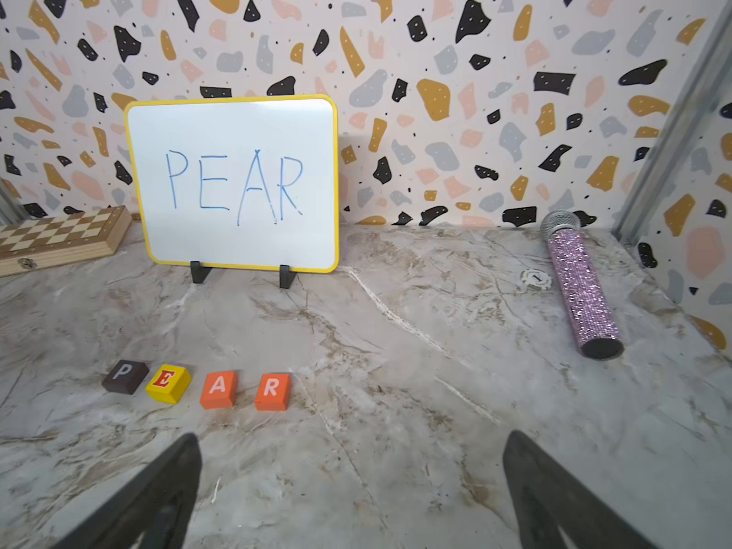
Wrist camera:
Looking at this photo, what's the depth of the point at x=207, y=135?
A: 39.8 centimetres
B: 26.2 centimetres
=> A
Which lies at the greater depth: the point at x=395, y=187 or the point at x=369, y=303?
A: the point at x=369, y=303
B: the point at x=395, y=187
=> B
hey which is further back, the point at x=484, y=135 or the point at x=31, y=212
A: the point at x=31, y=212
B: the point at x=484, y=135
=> A
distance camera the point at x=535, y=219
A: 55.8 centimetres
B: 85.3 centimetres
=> A
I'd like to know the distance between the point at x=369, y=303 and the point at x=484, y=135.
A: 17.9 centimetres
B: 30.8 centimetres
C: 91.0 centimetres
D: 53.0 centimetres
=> B
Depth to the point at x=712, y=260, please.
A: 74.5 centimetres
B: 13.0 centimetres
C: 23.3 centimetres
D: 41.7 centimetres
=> D
